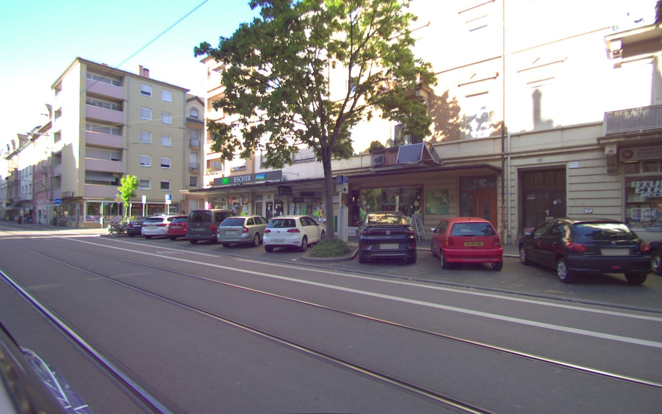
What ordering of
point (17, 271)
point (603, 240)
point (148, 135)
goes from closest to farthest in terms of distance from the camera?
point (603, 240) < point (17, 271) < point (148, 135)

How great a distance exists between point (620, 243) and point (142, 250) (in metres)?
16.9

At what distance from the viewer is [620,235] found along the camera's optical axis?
7.28 meters

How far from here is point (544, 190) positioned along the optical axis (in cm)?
1563

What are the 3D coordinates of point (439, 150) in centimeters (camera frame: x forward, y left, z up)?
(1748, -578, 275)

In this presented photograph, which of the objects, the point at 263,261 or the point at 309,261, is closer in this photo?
the point at 309,261

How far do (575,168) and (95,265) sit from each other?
689 inches

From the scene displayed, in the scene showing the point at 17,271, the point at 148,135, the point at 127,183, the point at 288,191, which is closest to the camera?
the point at 17,271

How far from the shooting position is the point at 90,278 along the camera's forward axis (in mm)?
8059

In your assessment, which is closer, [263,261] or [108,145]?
[263,261]

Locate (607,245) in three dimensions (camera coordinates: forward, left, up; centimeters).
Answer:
(724, -592, -81)

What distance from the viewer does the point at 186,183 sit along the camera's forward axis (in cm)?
4635

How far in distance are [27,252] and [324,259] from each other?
12.5 m

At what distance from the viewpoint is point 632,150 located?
1250 cm

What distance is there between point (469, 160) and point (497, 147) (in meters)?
1.28

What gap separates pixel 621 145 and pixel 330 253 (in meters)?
11.5

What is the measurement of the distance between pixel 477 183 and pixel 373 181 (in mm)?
5615

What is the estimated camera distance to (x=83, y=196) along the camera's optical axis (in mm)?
36814

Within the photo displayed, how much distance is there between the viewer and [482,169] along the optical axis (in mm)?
14961

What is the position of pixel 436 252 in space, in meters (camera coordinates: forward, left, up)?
(11.46, -3.69, -1.51)

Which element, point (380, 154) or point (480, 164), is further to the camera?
point (380, 154)

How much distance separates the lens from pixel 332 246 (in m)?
12.7

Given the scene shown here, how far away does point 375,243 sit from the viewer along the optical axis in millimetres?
10320
